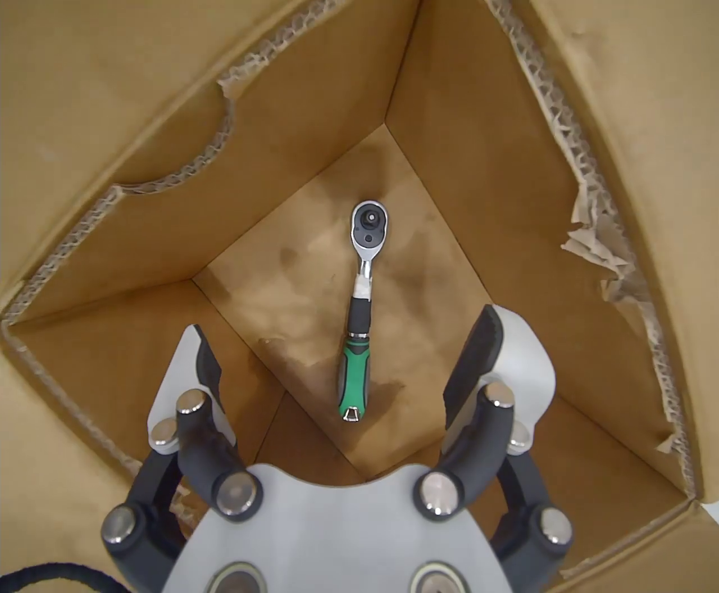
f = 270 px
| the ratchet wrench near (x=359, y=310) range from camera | 24.5 cm |
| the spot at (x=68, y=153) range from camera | 8.0 cm |
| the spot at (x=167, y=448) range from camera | 8.0 cm |
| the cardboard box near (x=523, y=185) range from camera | 12.0 cm |
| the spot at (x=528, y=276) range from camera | 16.9 cm |
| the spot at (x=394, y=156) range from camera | 23.2 cm |
